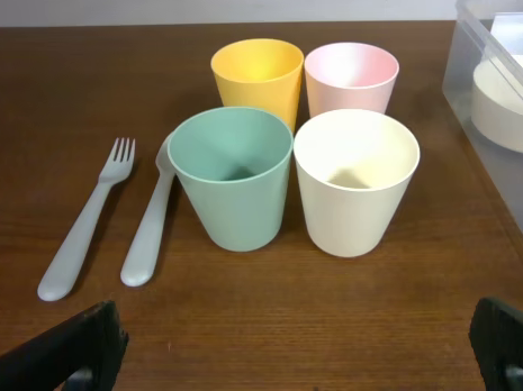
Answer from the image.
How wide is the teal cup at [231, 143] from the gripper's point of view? around 7 cm
